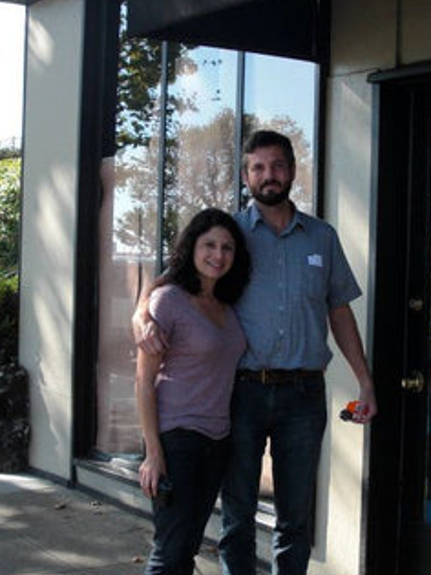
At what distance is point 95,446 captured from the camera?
6.95m

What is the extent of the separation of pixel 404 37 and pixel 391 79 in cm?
19

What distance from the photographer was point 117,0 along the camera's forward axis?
683cm

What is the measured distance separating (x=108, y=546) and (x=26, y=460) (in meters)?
1.98

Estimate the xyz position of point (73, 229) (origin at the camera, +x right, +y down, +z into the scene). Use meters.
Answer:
(-0.95, -0.39, 6.97)

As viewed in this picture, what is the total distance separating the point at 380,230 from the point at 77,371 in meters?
2.94

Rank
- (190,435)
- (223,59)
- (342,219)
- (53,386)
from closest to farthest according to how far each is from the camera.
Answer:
(190,435)
(342,219)
(223,59)
(53,386)

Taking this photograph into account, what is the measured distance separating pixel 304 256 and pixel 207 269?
0.48 metres

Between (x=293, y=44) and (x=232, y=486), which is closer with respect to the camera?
(x=232, y=486)

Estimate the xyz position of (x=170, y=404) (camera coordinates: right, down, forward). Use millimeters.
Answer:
(-162, 423, 3746)

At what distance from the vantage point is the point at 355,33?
4850mm

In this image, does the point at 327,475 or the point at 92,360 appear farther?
the point at 92,360

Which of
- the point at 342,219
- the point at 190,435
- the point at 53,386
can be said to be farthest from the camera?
the point at 53,386

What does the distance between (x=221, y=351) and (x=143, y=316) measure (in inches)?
12.7

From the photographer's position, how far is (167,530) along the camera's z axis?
3.75 meters

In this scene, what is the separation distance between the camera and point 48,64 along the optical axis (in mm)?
7322

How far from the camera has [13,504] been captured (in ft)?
21.3

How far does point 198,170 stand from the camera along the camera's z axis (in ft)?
20.6

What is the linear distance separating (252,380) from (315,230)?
663 millimetres

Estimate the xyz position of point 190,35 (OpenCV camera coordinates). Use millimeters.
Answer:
(-117, -1205, 4979)

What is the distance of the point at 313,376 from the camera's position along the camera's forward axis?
4.06 m

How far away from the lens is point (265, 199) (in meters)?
4.05
